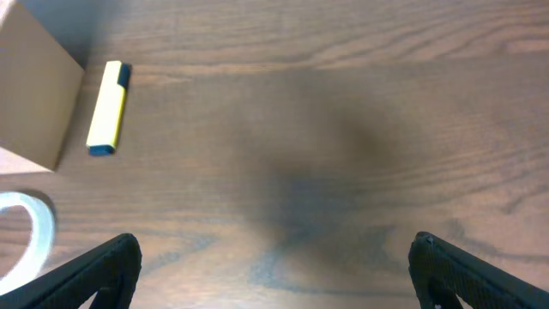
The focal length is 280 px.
the spot at pixel (262, 283)-to-spot at pixel (60, 170) depth gap (centimeters): 5.2
spatial distance the spot at pixel (475, 235) to the spot at pixel (439, 154) (centimeters): 7.8
closest to lens, the spot at pixel (351, 99) or the spot at pixel (383, 288): spot at pixel (383, 288)
